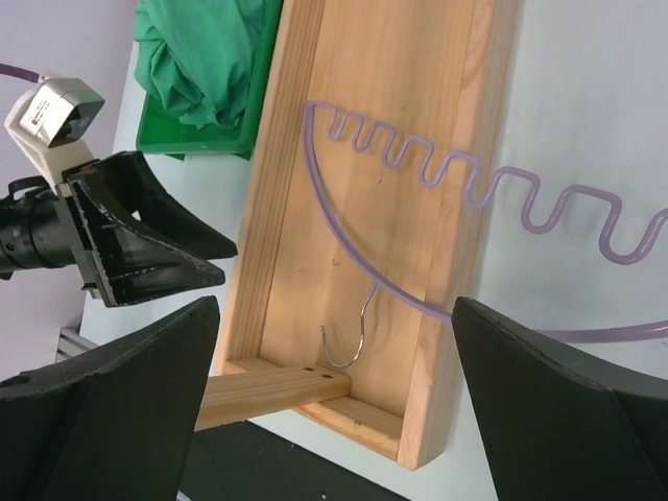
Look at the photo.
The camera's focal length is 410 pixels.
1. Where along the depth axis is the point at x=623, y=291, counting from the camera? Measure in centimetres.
27.2
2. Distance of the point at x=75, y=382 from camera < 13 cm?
yes
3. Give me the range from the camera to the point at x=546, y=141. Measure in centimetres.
31.2
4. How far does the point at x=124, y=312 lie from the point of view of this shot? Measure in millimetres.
661
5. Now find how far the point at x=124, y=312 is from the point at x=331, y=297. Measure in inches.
16.8
